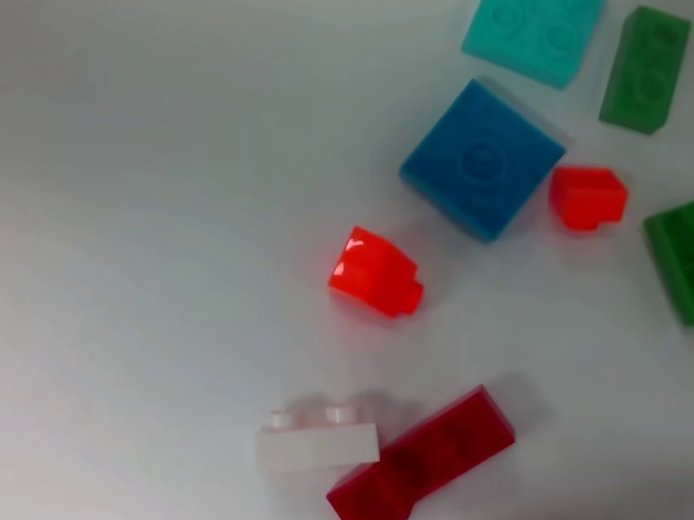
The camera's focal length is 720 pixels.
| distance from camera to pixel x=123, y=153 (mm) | 202 |
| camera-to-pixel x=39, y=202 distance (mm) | 200 |
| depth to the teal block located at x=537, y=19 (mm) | 200 |
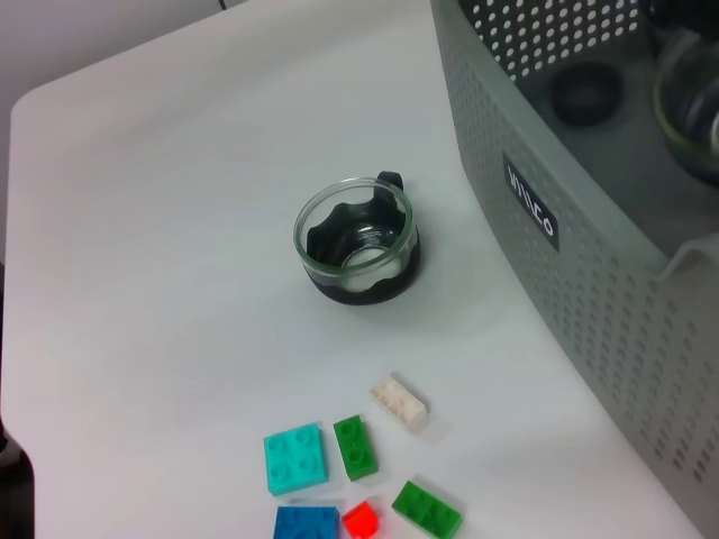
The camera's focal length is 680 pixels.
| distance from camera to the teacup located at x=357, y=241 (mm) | 447 |
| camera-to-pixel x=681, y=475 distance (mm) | 292 |
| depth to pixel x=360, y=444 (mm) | 370 |
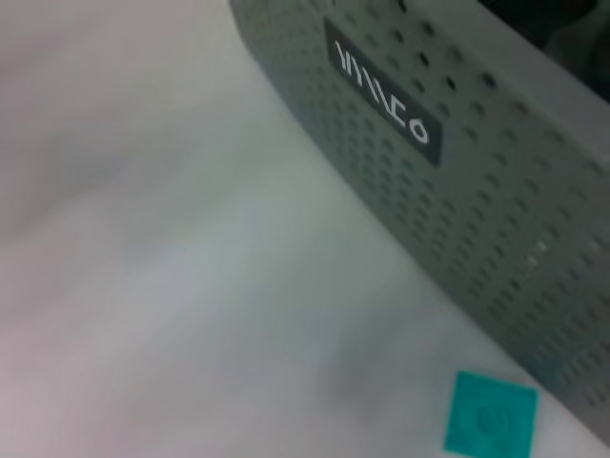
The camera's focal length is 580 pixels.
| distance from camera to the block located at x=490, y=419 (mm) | 224 |
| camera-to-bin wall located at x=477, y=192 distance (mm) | 166 |
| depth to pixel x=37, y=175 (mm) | 306 |
